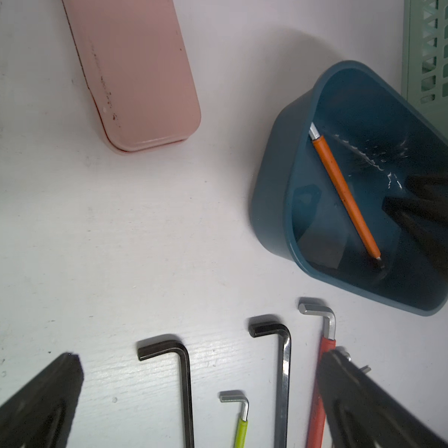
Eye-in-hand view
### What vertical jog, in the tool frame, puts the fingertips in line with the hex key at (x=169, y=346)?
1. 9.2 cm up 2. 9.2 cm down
2

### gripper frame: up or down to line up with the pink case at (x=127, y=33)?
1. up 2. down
1

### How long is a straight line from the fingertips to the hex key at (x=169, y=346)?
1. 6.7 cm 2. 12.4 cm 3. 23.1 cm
2

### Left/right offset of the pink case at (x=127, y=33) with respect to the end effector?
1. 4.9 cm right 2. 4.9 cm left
2

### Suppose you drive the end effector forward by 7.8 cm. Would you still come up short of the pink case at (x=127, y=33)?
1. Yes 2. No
1

